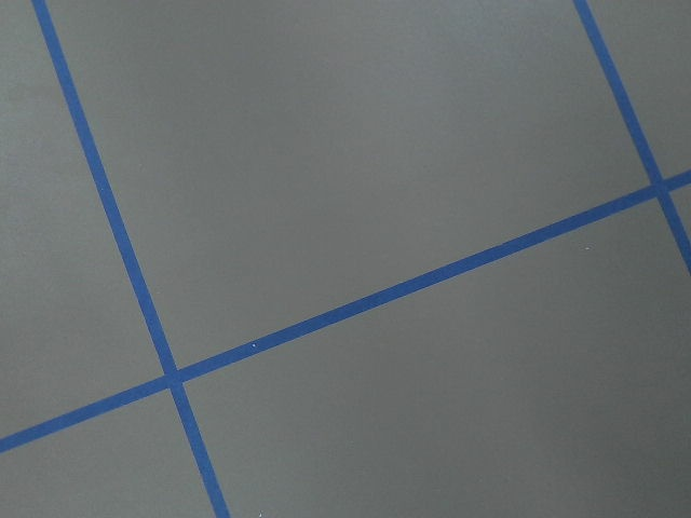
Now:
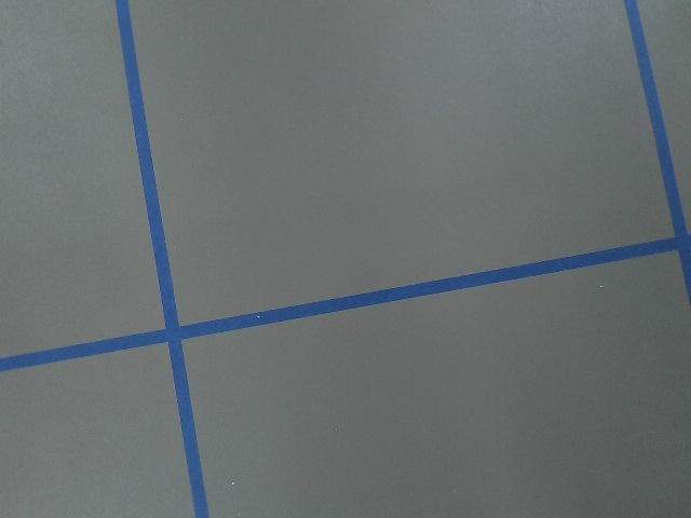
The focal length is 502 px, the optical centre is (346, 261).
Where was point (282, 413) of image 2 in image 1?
[296, 437]
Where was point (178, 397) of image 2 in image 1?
[190, 441]
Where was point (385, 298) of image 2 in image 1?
[376, 302]
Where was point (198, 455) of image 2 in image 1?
[221, 495]
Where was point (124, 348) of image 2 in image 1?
[127, 402]
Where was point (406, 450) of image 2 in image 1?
[426, 449]
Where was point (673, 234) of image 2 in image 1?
[648, 182]
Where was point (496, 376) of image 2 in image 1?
[501, 357]
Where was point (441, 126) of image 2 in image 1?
[398, 121]
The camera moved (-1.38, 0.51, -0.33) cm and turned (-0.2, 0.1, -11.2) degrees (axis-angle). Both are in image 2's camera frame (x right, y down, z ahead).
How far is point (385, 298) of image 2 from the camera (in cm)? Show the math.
Match in image 1: (376, 302)
Lens distortion: small
Without the rotation = (376, 302) rotated by (0.2, -0.1, 11.2) degrees = (367, 305)
Shift in x = 367 - 385 = -18 px
Pixels from centre = 367 - 346 = 21 px
Depth = (focal length * move right - pixels from centre * move ahead) / shift = (502 * (-1.38) - 21 * (-0.33)) / (-18) = (-692.76 - (-6.93)) / (-18) = -685.83 / (-18) = 38.1 cm
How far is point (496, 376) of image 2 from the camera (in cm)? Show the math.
Match in image 1: (501, 357)
Lens distortion: small
Without the rotation = (501, 357) rotated by (0.2, -0.1, 11.2) degrees = (479, 383)
Shift in x = 479 - 496 = -17 px
Pixels from centre = 479 - 346 = 133 px
Depth = (focal length * move right - pixels from centre * move ahead) / shift = (502 * (-1.38) - 133 * (-0.33)) / (-17) = (-692.76 - (-43.89)) / (-17) = -648.87 / (-17) = 38.2 cm
